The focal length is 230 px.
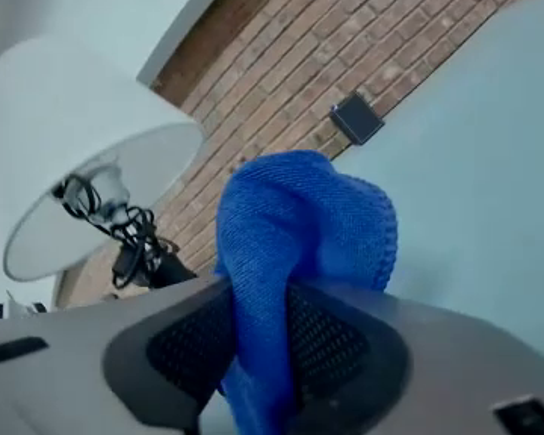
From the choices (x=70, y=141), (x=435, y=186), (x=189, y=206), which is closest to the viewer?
(x=70, y=141)

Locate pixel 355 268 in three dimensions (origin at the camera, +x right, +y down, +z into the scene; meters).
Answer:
(0.039, 0.025, 0.107)

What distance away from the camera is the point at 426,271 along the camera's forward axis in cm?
16.7

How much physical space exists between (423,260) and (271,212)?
15.3 cm

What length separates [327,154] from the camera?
0.73m

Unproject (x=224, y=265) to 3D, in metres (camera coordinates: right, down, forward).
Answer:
(-0.022, 0.022, 0.106)

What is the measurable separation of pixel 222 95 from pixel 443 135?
2.282ft

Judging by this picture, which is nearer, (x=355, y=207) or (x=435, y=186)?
(x=355, y=207)

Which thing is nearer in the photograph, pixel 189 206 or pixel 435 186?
pixel 435 186

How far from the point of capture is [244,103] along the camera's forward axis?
718mm

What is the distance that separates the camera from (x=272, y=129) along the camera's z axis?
73.5 centimetres

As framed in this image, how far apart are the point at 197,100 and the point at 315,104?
1.449 ft

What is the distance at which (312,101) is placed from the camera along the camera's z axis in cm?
66.4

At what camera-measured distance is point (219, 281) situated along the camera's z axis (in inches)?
4.06

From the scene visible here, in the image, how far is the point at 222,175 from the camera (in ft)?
2.83

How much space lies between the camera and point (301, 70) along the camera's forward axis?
0.63 meters

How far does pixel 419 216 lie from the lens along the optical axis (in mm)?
219

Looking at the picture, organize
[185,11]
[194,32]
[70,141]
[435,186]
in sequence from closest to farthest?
[70,141], [435,186], [185,11], [194,32]

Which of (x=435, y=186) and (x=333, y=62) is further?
(x=333, y=62)

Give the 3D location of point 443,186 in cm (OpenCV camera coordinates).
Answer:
(18.5, -2.5, 21.5)

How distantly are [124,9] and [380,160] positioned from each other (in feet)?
3.25

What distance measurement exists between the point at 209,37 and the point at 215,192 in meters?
0.60

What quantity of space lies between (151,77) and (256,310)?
3.010 feet
